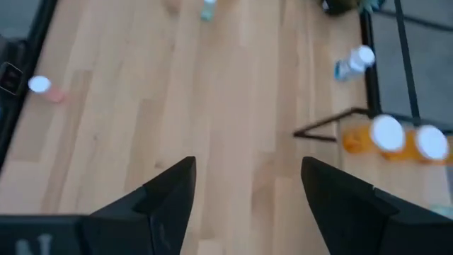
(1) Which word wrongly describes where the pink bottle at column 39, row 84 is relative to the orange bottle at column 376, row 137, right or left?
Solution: right
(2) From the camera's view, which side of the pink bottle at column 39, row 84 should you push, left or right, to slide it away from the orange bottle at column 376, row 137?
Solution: right
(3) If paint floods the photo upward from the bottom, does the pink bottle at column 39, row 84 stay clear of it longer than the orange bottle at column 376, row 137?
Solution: yes
